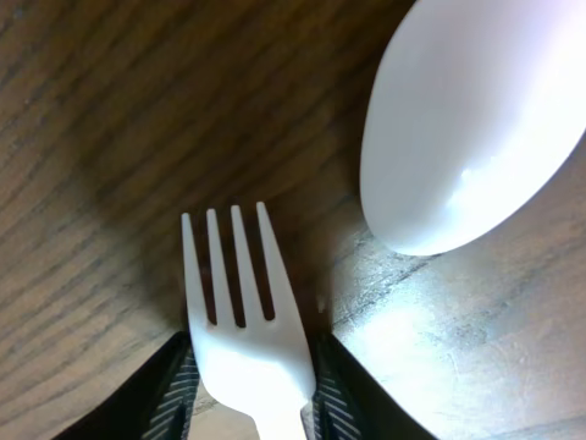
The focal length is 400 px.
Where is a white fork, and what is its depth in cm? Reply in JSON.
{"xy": [254, 366], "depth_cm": 8.5}
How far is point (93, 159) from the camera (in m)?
0.078
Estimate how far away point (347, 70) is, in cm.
6.7
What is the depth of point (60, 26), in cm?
6.7
